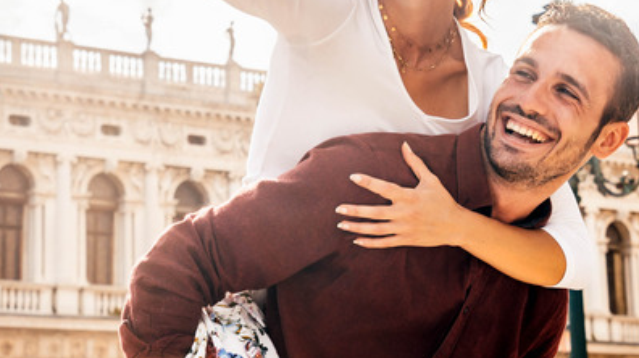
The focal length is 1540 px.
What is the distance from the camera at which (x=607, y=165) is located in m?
29.4

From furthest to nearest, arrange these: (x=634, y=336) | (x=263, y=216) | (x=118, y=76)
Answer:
(x=634, y=336) > (x=118, y=76) > (x=263, y=216)

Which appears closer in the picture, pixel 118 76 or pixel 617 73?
pixel 617 73

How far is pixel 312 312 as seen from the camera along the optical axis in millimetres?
2396

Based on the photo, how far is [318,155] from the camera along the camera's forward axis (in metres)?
2.41

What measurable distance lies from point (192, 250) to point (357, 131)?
43 cm

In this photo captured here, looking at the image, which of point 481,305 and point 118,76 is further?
point 118,76

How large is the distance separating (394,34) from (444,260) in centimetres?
44

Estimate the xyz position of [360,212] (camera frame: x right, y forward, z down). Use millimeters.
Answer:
(63, 2341, 50)

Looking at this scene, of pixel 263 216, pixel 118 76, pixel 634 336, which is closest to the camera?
pixel 263 216

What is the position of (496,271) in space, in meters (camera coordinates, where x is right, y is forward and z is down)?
(0.28, 2.47, 0.15)

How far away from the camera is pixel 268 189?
7.73ft

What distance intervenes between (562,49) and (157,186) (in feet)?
76.5

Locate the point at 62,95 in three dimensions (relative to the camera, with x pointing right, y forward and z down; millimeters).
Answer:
(-4104, 24614, -1327)

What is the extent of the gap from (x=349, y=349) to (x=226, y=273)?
0.23 m

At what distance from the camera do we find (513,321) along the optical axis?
2.50 meters

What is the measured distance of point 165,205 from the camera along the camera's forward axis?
2572 centimetres

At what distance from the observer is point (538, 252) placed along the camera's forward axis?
249cm

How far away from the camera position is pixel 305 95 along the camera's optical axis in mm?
2611

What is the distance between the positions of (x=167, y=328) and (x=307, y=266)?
26cm

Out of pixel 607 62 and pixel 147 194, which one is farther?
pixel 147 194

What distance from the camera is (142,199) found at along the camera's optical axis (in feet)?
83.9

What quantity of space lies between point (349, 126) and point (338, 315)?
355 millimetres
